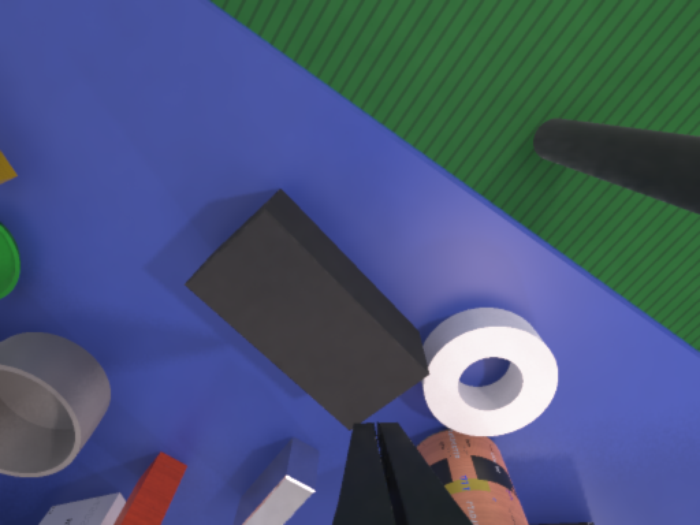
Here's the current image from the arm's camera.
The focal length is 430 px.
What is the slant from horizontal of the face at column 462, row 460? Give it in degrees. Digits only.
90
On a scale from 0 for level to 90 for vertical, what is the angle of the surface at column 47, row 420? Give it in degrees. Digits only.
1
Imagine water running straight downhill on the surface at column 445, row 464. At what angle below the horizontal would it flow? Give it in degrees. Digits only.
90
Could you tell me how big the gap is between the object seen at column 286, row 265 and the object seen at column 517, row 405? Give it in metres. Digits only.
0.006
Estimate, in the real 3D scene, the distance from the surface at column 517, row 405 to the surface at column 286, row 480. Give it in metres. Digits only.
0.125
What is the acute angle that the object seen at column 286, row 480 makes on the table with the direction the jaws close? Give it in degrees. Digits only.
54
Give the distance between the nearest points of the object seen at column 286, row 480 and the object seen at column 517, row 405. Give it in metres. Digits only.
0.075
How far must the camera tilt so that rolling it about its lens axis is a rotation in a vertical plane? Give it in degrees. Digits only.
69
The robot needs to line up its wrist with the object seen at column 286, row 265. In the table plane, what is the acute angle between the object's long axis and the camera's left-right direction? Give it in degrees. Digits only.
48
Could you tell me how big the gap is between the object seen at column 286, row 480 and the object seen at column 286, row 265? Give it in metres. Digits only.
0.051
